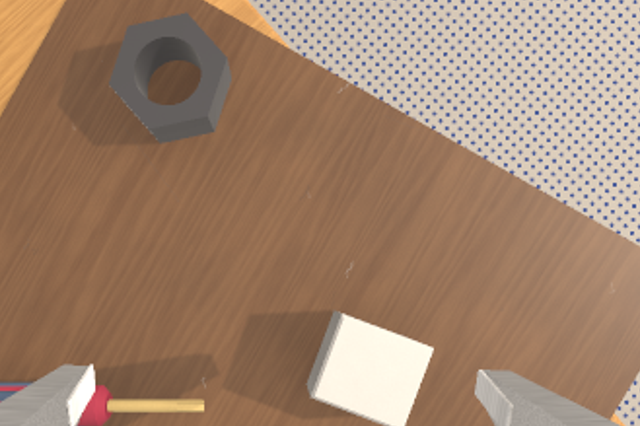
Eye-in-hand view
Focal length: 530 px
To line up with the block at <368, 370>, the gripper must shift right.
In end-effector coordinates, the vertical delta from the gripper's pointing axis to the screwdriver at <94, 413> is 0.04 metres down.
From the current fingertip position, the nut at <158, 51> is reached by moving 0.05 metres left, 0.09 metres up and 0.09 metres forward.
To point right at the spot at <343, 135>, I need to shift 0.03 metres right and 0.06 metres up.
